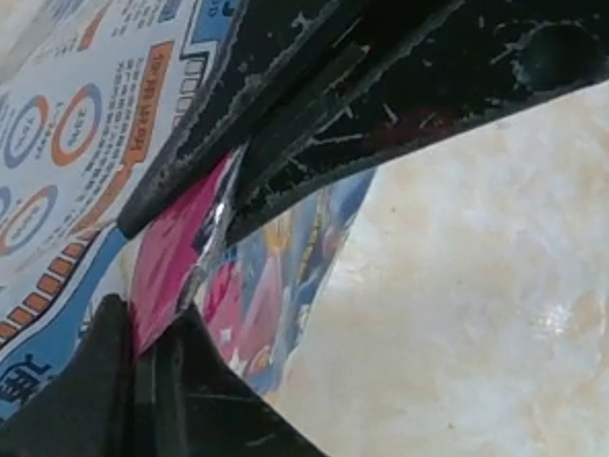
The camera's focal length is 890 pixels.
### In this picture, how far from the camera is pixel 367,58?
11.0 centimetres

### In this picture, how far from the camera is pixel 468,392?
45.1 centimetres

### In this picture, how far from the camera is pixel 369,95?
11.1 centimetres

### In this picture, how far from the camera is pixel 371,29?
10.8 centimetres

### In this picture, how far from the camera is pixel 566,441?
45.4 centimetres

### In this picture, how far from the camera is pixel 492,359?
45.8 centimetres

